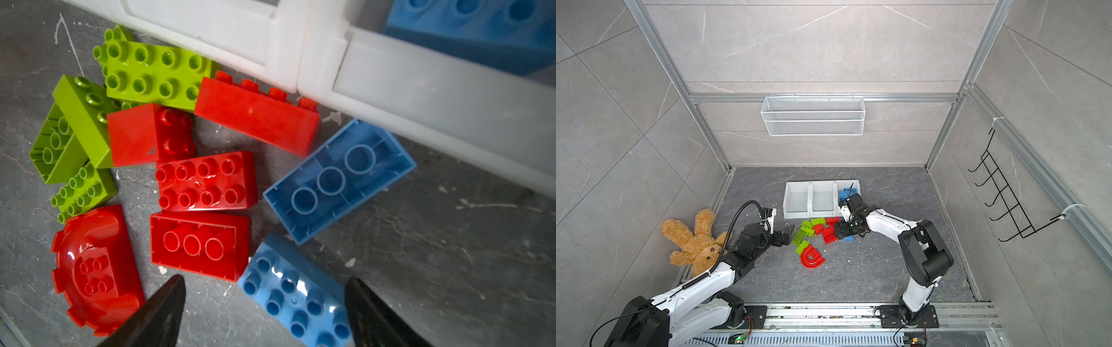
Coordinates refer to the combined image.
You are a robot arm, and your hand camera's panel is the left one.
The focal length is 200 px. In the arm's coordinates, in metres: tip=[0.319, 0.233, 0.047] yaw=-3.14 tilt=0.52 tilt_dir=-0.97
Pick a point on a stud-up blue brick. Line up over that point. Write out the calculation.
Stud-up blue brick: pixel (294, 297)
Going straight down, the gripper lands at: (273, 267)
Gap right in the image ≈ 0.012 m
Gap up in the image ≈ -0.014 m
Image right, in the arm's axes = (cos(yaw), sin(yaw)) = (cos(-3.14), sin(-3.14)) = (-1.000, -0.002)
Image up, in the arm's axes = (-sin(yaw), cos(yaw)) = (0.002, -1.000)
Move = gap right · image right + gap up · image up = 0.012 · (-1.000, -0.002) + (-0.014) · (0.002, -1.000) = (-0.012, 0.014) m
New position = tip + move = (0.319, 0.233) + (-0.012, 0.014) = (0.307, 0.247) m
Length of the move = √((-0.012)² + 0.014²) = 0.018 m
Lined up already (within 0.02 m)? 0.018 < 0.02, so yes
